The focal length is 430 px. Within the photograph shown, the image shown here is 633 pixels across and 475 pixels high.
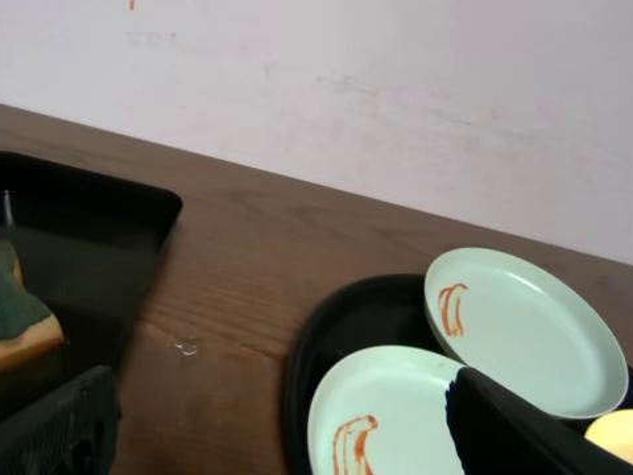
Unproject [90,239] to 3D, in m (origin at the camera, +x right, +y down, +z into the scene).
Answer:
(-0.201, 0.002, 0.365)

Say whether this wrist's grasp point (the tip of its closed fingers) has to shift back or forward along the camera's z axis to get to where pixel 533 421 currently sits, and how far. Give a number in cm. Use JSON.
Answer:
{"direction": "back", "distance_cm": 2.3}

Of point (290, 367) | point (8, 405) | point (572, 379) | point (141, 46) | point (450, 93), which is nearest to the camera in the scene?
point (8, 405)

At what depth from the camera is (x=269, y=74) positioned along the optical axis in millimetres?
533

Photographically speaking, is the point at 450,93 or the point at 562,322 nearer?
the point at 562,322

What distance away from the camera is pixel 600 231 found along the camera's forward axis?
71.1cm

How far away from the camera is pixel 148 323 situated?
0.31 m

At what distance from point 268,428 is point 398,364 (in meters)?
0.12

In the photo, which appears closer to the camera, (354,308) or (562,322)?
(354,308)

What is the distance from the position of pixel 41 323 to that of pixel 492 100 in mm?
567

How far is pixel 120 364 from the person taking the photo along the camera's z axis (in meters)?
0.27

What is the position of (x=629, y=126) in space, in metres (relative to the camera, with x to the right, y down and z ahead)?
(0.428, -0.153, 0.616)

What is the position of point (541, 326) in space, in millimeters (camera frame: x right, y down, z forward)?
(217, 86, 430)

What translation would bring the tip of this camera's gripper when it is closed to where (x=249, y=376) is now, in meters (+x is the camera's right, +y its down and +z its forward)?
(-0.039, 0.064, 0.203)

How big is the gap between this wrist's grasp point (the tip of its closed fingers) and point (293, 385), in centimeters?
21.1

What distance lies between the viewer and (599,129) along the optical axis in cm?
61.6

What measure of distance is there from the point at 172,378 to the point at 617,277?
0.66 meters

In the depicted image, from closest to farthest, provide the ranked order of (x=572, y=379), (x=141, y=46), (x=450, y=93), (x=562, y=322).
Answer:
(x=572, y=379) → (x=562, y=322) → (x=141, y=46) → (x=450, y=93)

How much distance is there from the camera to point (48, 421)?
6.6 centimetres

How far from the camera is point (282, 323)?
1.166ft

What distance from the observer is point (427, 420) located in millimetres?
312

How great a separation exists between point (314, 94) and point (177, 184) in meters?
0.21

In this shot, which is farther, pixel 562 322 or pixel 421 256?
pixel 421 256

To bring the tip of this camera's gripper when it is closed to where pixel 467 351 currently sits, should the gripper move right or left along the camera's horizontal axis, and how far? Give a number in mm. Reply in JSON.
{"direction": "right", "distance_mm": 138}

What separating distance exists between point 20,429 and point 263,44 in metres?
0.52

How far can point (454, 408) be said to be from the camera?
0.320ft

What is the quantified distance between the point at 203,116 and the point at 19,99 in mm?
244
